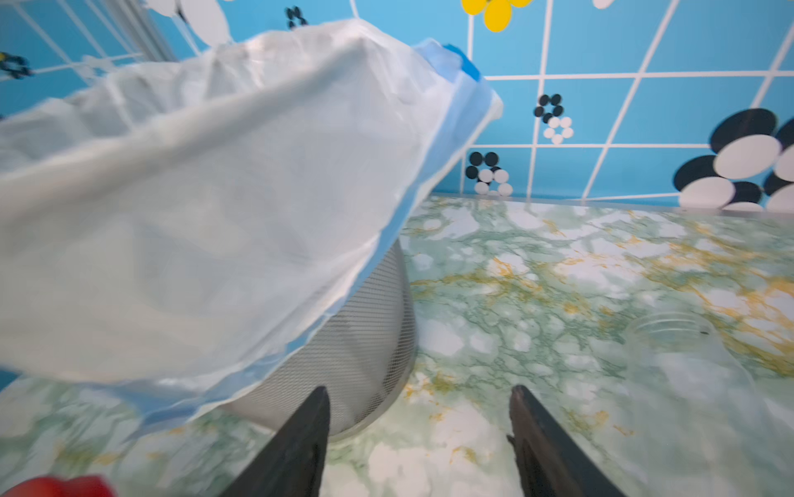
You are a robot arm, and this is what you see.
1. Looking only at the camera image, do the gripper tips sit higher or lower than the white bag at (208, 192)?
Lower.
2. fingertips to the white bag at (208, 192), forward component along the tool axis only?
Approx. 1.9 cm.
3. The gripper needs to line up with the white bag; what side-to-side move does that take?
Left 6.3 cm.
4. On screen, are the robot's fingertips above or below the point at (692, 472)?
Above.
